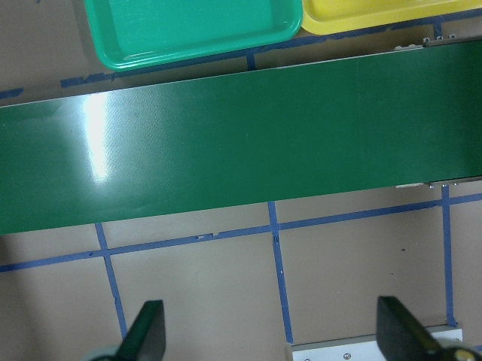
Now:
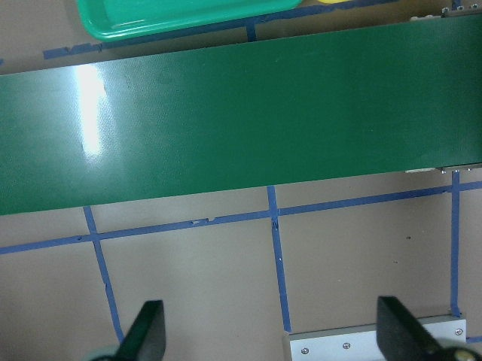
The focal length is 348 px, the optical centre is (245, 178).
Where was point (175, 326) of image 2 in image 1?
[181, 338]
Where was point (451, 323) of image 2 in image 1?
[448, 333]
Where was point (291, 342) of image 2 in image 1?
[294, 353]
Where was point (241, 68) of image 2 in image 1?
[241, 94]
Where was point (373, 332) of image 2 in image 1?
[373, 340]
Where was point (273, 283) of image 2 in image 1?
[274, 296]
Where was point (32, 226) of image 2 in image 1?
[47, 242]
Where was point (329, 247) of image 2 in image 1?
[328, 260]
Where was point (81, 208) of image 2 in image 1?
[93, 225]
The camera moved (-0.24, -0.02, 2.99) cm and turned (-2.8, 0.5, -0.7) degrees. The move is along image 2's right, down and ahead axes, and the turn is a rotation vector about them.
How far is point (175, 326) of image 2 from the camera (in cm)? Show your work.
Match in image 1: (181, 338)
Lens distortion: small
Without the rotation = (181, 338) rotated by (2.8, -0.5, 0.7) degrees = (177, 317)
Shift in y = 317 - 326 = -9 px, too small to triangulate
Depth by eye: about 50.9 cm
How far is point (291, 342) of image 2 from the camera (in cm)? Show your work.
Match in image 1: (294, 353)
Lens distortion: small
Without the rotation = (294, 353) rotated by (2.8, -0.5, 0.7) degrees = (288, 333)
Shift in y = 333 - 342 = -9 px, too small to triangulate
Depth by eye: about 50.1 cm
